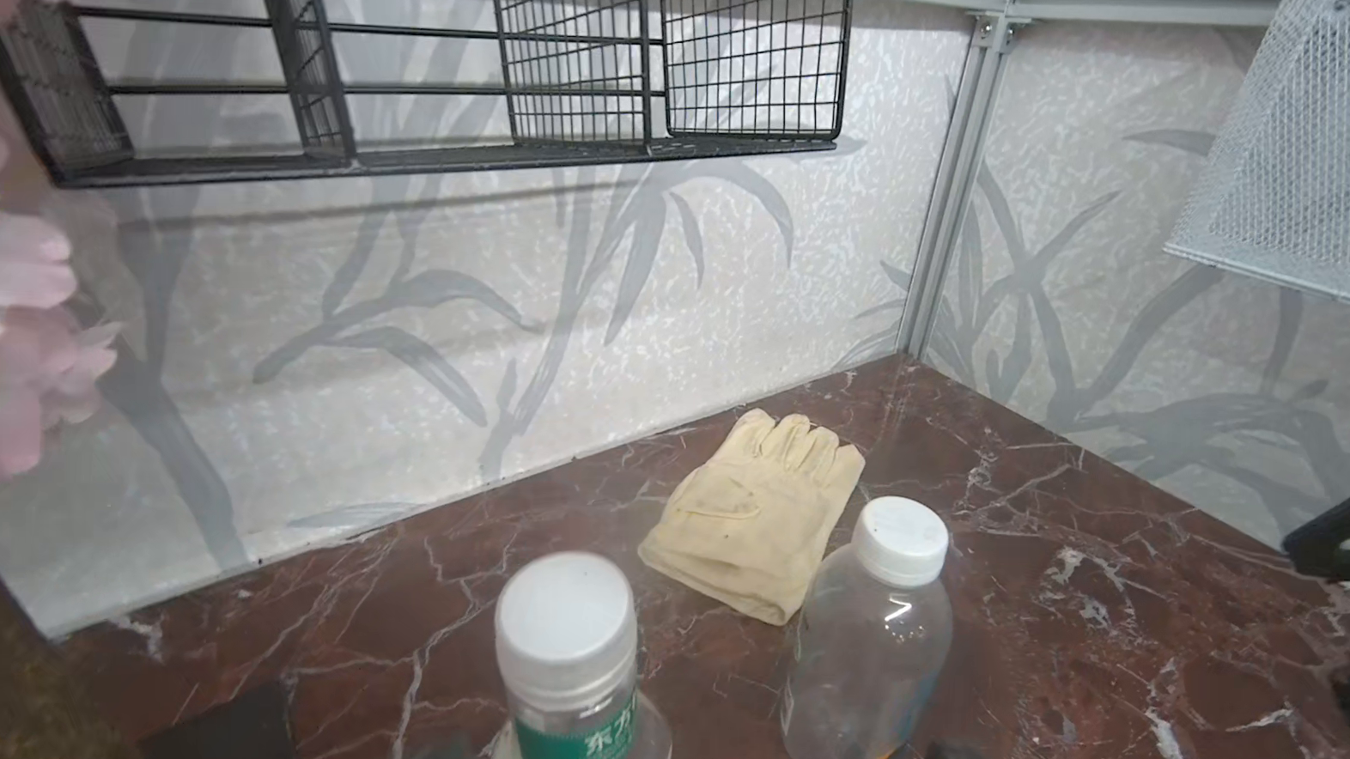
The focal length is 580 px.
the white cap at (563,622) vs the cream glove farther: cream glove
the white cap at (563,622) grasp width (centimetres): 4
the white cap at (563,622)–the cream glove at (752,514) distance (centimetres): 36
